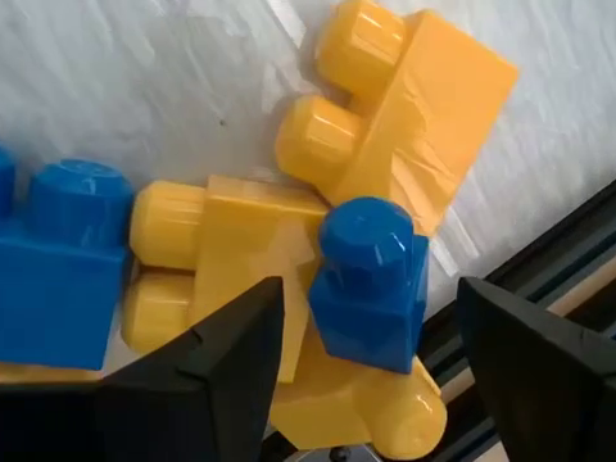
I need to line up with the long blue block located at (10,257). How far sideways? Roughly is fine. Reply in plain English. Probably 10 cm left.
how far ahead along the gripper direction is the small blue block located at (363,282)
Roughly is fine. Reply in plain English. Roughly 2 cm ahead of the tips.
how far forward along the tool axis is the long blue block located at (10,257) relative to the finger tips
Roughly is fine. Reply in plain English. 1 cm forward.
